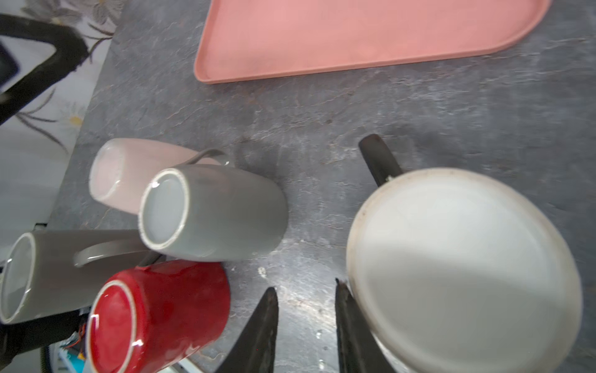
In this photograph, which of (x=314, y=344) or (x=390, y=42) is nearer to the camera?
(x=314, y=344)

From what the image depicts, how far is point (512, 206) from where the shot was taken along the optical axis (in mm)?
75

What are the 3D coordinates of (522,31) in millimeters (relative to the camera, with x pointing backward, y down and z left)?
(-151, -100, -157)

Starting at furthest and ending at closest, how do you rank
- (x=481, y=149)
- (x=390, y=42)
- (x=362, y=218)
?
1. (x=390, y=42)
2. (x=481, y=149)
3. (x=362, y=218)

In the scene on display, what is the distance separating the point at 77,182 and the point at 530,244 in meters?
0.667

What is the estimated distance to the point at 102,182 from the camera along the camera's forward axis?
0.183 m

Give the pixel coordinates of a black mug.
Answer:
(464, 268)

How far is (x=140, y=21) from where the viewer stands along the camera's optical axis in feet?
1.511

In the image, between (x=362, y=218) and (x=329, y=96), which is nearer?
(x=362, y=218)

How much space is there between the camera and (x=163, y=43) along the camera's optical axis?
0.397m

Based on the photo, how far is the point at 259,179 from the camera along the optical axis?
20.6 centimetres

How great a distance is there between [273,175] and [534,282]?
0.662 ft

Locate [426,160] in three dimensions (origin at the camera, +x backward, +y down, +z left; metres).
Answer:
(-0.174, -0.014, -0.099)

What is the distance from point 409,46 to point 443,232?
0.179m

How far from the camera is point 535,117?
14.9 centimetres

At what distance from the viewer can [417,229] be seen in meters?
0.087

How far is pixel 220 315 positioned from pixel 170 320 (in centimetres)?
5.3

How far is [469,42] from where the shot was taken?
173 mm
